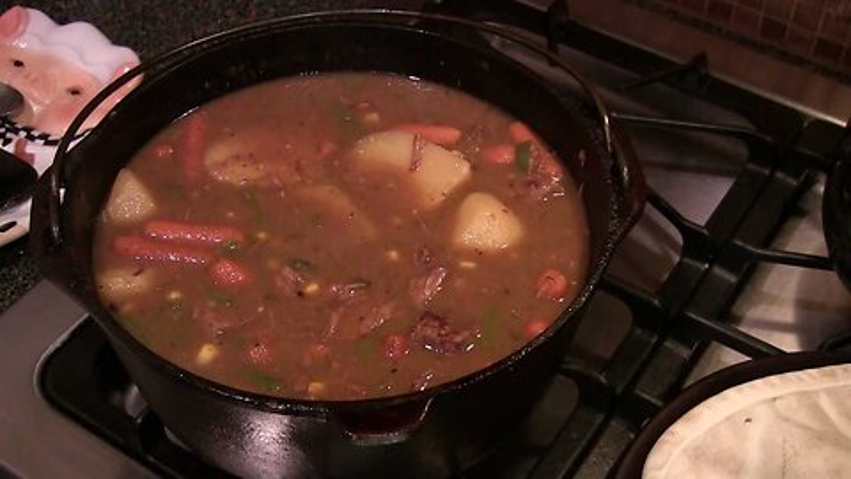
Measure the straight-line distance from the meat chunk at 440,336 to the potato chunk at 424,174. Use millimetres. The potato chunk at 424,174 lies at a distance from the meat chunk at 440,336 of about 126 millimetres.
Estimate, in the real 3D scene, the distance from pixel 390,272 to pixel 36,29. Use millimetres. Going straight from pixel 390,272 to pixel 36,29 covers 343 millimetres.
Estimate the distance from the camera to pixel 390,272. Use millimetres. The distance between the camera and pixel 390,272 comes out to 831 millimetres.
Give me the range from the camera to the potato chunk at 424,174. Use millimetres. Judging by eye, the potato chunk at 424,174 is 887 millimetres from the camera.
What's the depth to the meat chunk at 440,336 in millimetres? Relative to the camera, the meat chunk at 440,336 sits at a depth of 792 millimetres.
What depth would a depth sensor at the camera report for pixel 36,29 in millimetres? From the lens, pixel 36,29 is about 1038 millimetres away.
